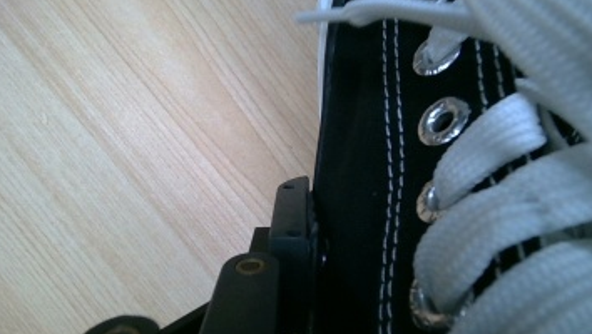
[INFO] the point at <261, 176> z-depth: 0.130 m
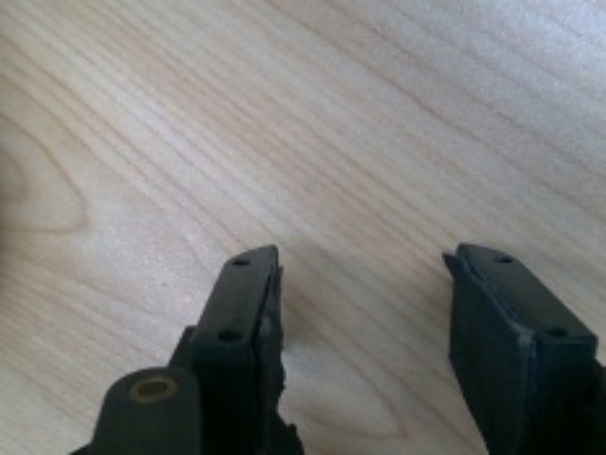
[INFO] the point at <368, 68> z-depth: 0.106 m
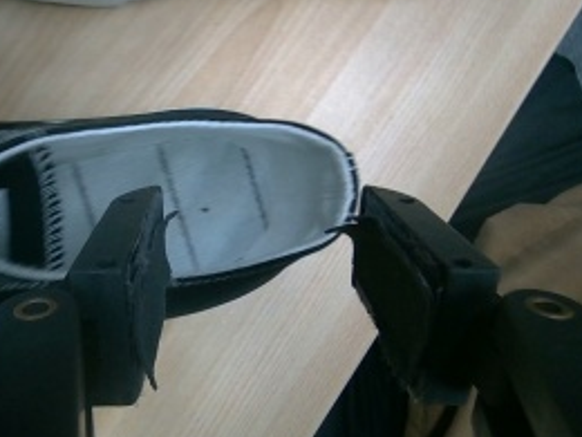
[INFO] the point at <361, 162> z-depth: 0.217 m
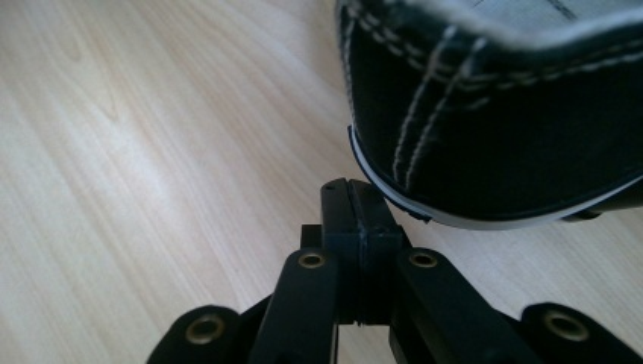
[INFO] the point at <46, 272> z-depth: 0.182 m
